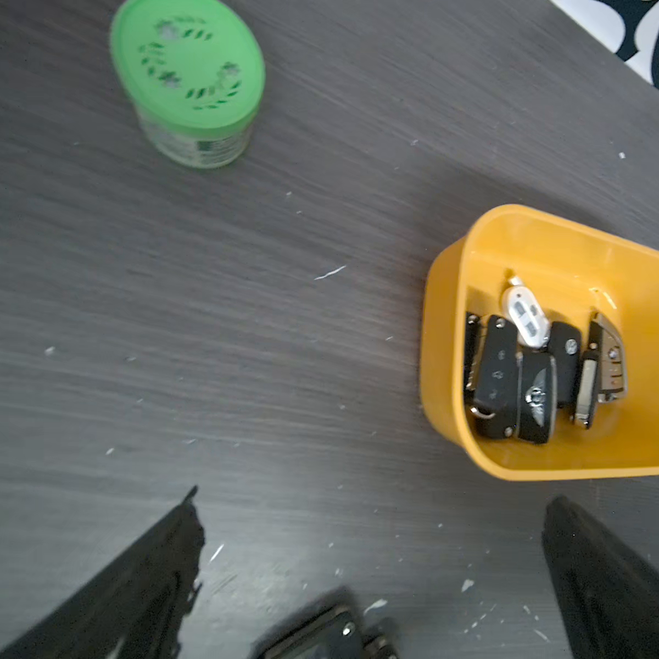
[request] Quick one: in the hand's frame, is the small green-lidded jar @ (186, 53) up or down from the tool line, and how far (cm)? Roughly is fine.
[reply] You'd move 12 cm up.
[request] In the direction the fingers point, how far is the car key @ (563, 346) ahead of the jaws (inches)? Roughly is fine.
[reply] Estimated 8 in.
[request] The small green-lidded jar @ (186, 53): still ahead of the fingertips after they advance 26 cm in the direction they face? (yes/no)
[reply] no
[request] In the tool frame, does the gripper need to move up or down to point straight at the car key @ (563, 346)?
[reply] Move the gripper down.
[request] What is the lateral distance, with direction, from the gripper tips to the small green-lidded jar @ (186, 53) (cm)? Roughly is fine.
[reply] About 9 cm left, I think.
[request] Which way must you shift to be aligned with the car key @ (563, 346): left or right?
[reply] Right, I think.
